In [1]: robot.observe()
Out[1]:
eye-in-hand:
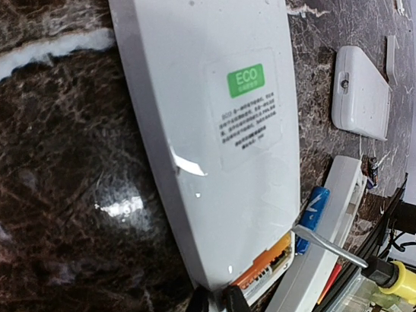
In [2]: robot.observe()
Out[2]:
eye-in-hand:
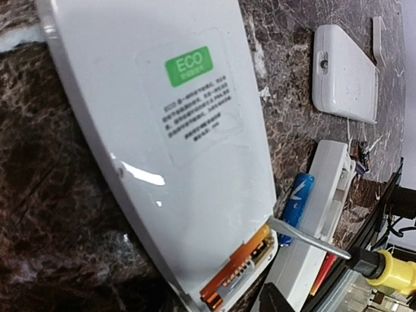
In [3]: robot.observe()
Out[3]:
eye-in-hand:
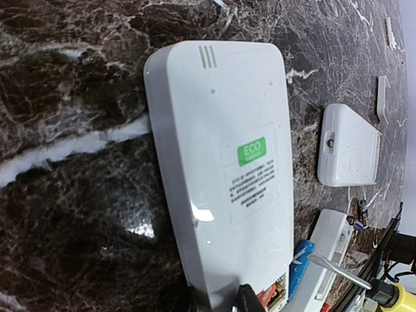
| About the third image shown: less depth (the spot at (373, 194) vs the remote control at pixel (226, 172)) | the remote control at pixel (226, 172) |
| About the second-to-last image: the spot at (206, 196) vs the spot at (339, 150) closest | the spot at (206, 196) |
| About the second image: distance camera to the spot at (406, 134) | 545 mm |
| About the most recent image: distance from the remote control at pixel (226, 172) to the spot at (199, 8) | 62 mm |
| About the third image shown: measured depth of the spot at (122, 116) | 75 mm |
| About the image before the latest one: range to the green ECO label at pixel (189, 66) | 63 mm |
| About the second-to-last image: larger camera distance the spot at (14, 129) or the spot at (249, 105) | the spot at (249, 105) |
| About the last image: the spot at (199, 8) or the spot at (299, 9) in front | the spot at (199, 8) |
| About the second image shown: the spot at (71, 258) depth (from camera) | 67 mm |
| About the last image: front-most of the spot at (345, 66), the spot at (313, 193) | the spot at (313, 193) |
